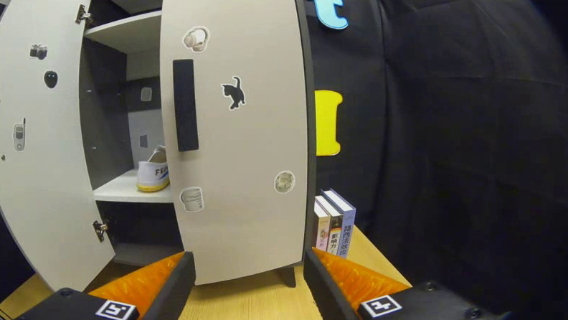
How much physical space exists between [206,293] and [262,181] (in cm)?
40.3

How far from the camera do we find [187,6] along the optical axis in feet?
0.969

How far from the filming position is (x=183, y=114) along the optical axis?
12.67 inches

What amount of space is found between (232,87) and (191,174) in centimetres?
18.9

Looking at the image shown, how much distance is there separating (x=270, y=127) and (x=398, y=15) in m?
1.046

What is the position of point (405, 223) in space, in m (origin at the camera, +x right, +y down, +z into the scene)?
(0.622, 0.357, 0.999)

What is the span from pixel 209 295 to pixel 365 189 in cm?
93.2

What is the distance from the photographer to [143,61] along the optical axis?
57.7 cm

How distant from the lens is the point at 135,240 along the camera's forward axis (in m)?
0.528

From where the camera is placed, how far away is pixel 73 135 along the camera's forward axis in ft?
1.087

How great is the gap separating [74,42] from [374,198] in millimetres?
1430

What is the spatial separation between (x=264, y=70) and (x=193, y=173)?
0.818ft

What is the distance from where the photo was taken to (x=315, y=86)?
0.942 meters

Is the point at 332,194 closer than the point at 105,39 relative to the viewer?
No

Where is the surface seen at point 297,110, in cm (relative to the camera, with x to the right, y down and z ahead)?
(2.9, -10.8, 43.4)

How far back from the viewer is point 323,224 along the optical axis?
604 millimetres

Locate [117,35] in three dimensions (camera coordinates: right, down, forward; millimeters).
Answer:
(-417, -374, 396)

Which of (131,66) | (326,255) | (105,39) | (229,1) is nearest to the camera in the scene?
(326,255)

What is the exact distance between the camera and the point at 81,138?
0.361 metres

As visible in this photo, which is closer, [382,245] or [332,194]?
[332,194]

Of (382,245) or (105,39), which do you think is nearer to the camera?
(105,39)

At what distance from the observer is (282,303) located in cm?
48.0

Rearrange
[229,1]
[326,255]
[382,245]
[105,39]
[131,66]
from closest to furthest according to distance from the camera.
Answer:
[326,255] < [229,1] < [105,39] < [131,66] < [382,245]
